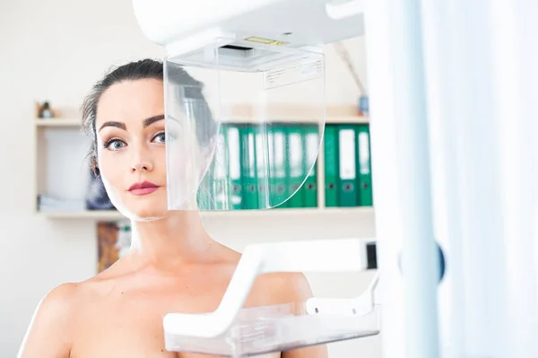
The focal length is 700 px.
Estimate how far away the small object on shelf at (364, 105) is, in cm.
330.3
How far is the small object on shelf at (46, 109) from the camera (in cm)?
304.7
